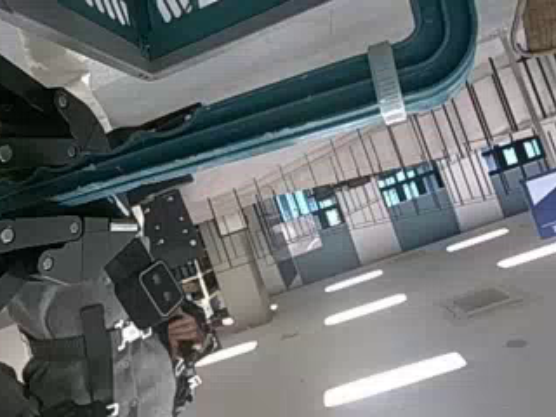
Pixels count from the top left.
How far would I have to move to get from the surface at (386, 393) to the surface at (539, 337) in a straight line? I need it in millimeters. 1387 millimeters
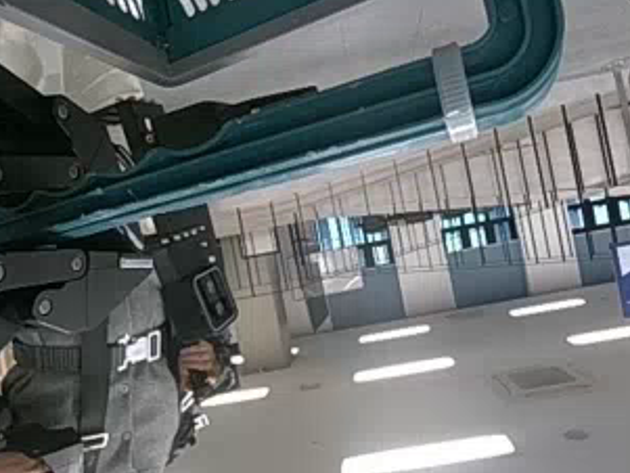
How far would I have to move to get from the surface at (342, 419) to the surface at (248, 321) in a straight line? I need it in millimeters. 2761 millimeters
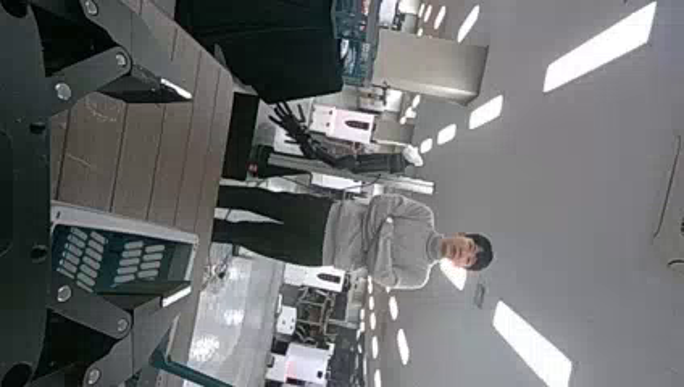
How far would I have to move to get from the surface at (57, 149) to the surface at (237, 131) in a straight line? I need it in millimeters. 1883 millimeters
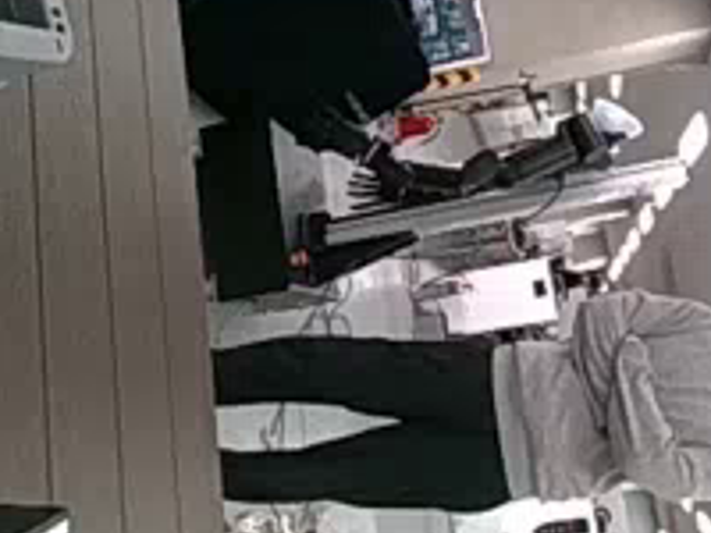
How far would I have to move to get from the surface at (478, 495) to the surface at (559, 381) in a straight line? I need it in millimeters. 335 millimeters
